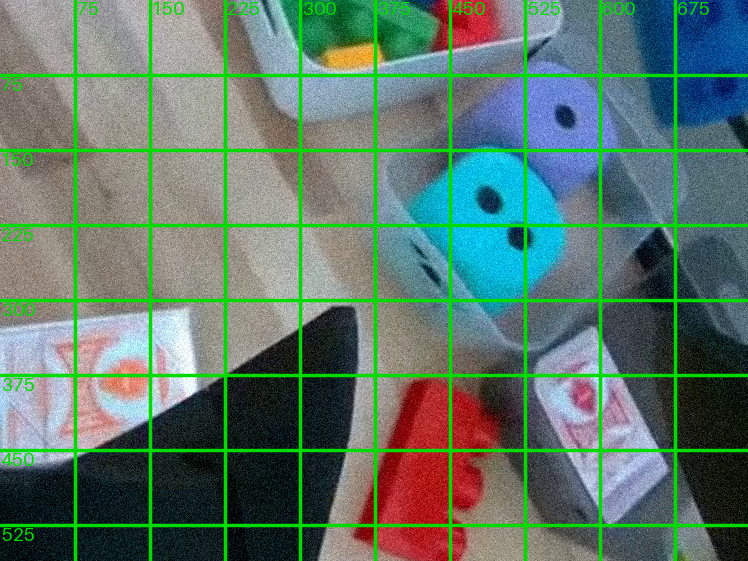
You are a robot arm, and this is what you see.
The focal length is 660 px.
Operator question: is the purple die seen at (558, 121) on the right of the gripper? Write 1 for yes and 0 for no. 1
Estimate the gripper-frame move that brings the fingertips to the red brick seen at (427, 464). left by 0.021 metres, down by 0.201 metres and forward by 0.204 metres
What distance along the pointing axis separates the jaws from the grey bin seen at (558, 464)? 0.220 metres
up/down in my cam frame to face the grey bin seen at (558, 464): down
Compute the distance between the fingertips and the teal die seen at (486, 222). 0.262 metres
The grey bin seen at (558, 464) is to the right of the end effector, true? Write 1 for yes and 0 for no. 1
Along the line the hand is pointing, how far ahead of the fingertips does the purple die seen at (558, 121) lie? 0.328 metres
